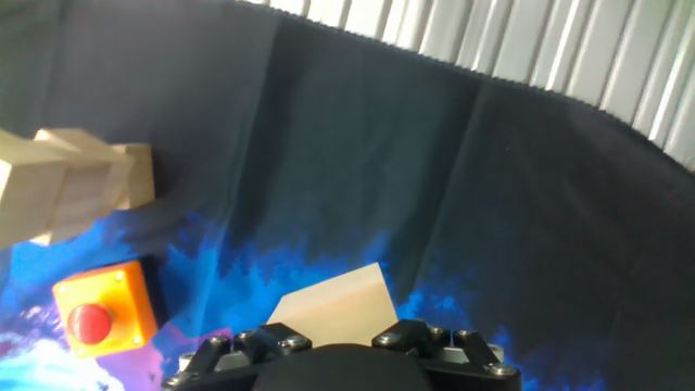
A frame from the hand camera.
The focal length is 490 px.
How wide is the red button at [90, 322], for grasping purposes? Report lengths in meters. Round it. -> 0.04
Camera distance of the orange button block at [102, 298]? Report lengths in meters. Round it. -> 0.47
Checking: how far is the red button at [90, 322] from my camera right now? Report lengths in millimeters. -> 454
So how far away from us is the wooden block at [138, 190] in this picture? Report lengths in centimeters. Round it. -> 49
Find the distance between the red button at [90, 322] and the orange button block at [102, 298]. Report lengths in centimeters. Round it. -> 2
